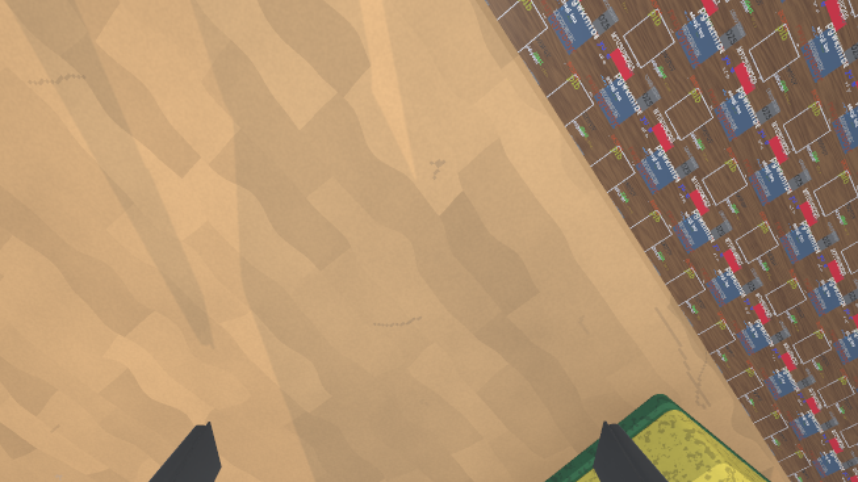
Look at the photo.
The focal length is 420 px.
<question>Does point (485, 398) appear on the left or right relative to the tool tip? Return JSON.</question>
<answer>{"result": "right"}</answer>
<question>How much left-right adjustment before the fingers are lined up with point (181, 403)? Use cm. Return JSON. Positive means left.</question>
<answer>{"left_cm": 6.7}</answer>
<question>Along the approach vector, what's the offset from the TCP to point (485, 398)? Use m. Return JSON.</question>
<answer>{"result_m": 0.018}</answer>
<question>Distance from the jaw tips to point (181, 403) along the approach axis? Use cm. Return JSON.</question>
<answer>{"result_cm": 1.8}</answer>
